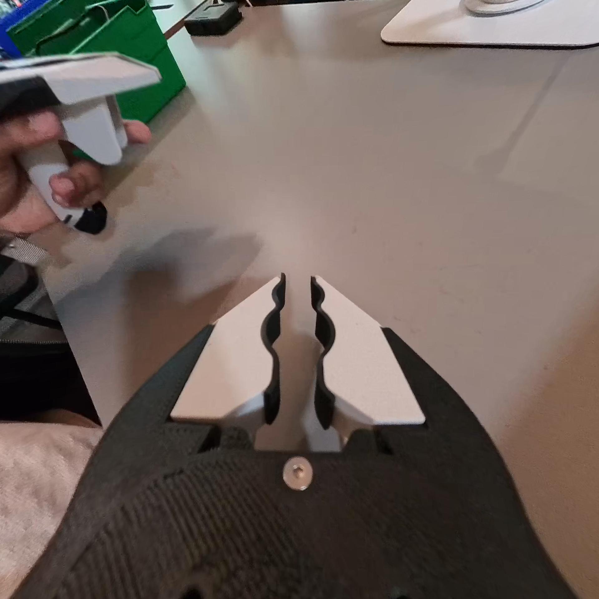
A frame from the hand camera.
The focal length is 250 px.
How much deeper does the green bin seen at <129, 48> sit in the image than pixel <250, 424>?
A) 51.5 centimetres
B) 27.5 centimetres
B
How much deeper does pixel <487, 415> sit in the image than pixel <229, 380>?
A) 5.4 centimetres
B) 3.5 centimetres
C) 2.3 centimetres
A
How much deeper does pixel <157, 167> sit in the image than pixel <496, 395>?
A) 9.5 centimetres
B) 20.8 centimetres
B
